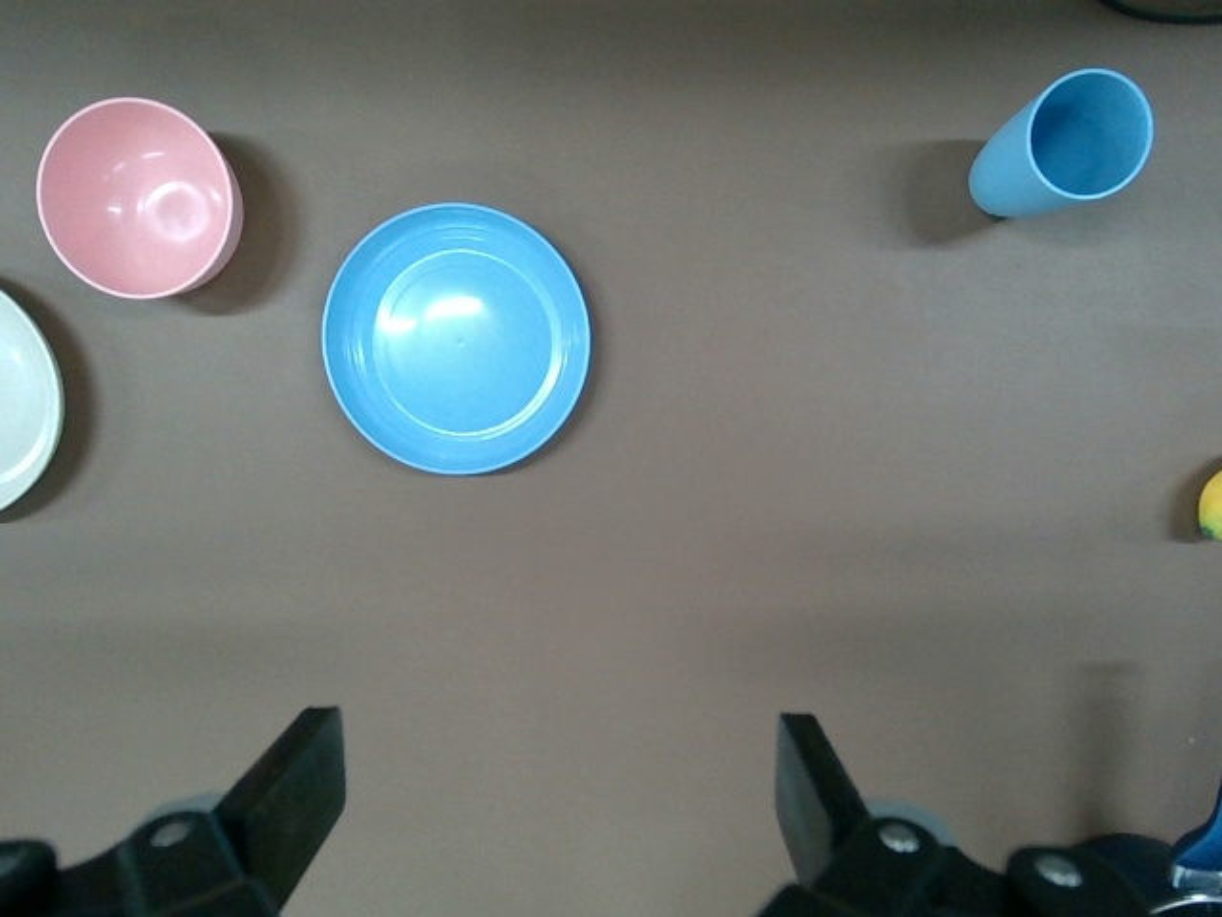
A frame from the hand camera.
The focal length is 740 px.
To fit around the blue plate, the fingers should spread 19.7 cm.
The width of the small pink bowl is 13.5 cm.
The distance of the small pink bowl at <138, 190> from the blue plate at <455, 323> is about 25.2 cm.
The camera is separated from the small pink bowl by 54.1 cm.
